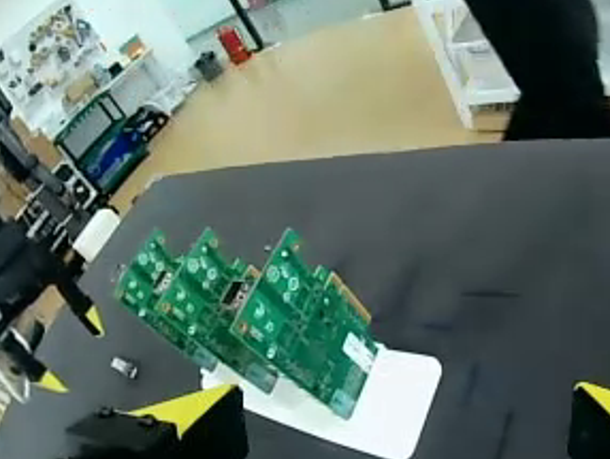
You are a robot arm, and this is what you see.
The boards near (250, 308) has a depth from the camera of 22.1 centimetres.
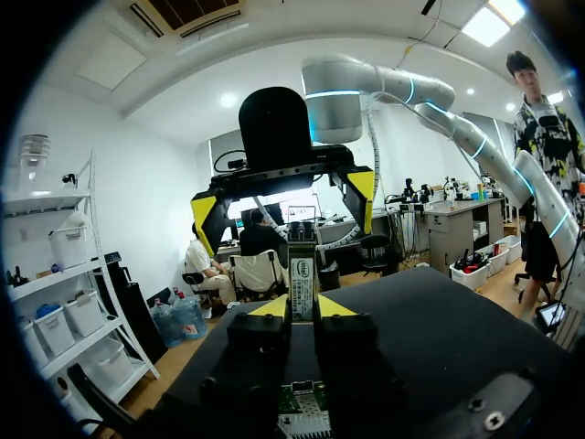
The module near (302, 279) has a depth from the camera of 10.3 centimetres.
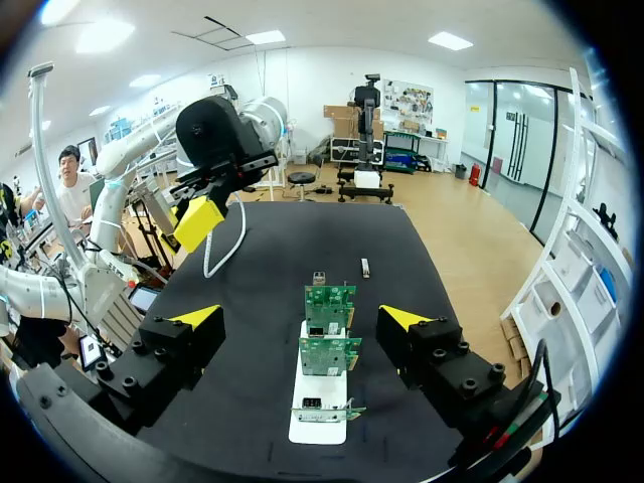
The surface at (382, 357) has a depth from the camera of 30.1 centimetres.
